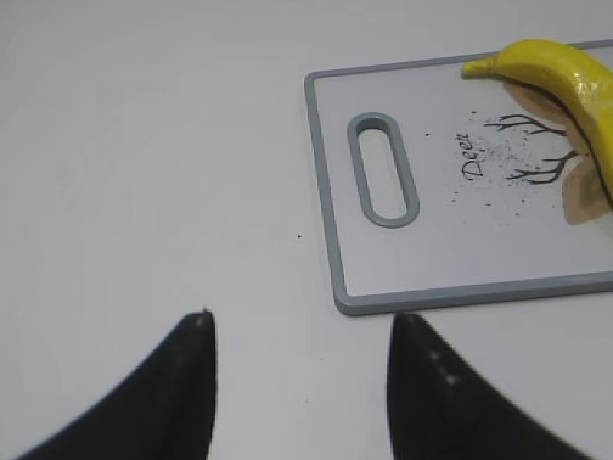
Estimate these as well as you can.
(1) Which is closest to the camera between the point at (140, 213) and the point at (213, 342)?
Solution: point at (213, 342)
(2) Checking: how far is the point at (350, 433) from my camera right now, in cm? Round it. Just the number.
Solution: 33
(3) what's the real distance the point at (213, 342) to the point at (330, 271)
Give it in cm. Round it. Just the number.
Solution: 28
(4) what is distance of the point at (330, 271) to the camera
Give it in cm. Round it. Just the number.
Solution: 39
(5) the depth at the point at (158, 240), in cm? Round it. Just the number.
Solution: 41
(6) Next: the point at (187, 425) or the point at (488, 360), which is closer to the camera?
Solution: point at (187, 425)
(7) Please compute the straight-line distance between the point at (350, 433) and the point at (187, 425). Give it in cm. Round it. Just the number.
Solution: 25
